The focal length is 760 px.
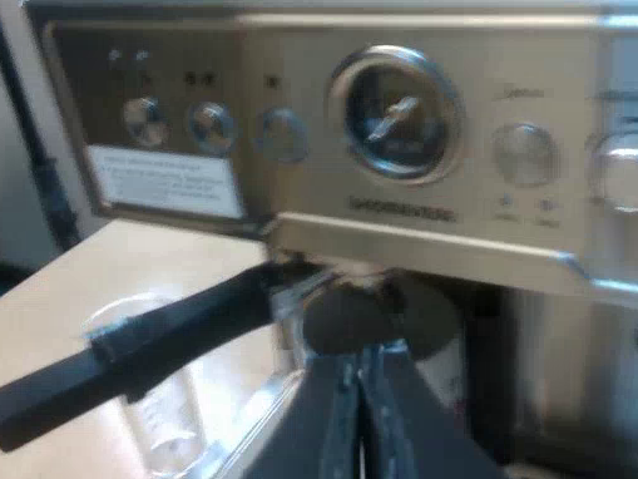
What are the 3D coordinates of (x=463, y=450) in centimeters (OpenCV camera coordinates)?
(1.6, 2.3, 8.3)

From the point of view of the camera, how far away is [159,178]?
12.35 inches

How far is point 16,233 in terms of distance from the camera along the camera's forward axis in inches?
70.44

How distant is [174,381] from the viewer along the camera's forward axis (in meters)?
0.478

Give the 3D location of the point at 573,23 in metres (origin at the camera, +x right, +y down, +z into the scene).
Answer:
(0.069, -0.059, 0.205)

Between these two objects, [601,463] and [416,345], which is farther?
[601,463]

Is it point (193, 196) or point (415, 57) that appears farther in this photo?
point (193, 196)

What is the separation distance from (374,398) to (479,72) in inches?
5.93

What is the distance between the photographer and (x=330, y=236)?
28.3 cm

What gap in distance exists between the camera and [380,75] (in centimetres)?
24.3

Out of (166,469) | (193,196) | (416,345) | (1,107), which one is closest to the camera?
(193,196)

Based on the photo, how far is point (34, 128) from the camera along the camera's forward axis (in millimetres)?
1213

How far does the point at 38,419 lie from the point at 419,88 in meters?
0.183

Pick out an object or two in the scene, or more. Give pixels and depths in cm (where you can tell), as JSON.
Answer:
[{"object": "metal holder", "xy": [356, 312], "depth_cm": 36.4}, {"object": "measuring glass", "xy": [156, 406]}]

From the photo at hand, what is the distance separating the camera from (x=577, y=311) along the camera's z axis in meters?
0.363

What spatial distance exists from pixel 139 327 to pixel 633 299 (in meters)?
0.187

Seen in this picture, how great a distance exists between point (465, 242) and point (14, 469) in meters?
0.410

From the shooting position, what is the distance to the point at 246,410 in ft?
1.559
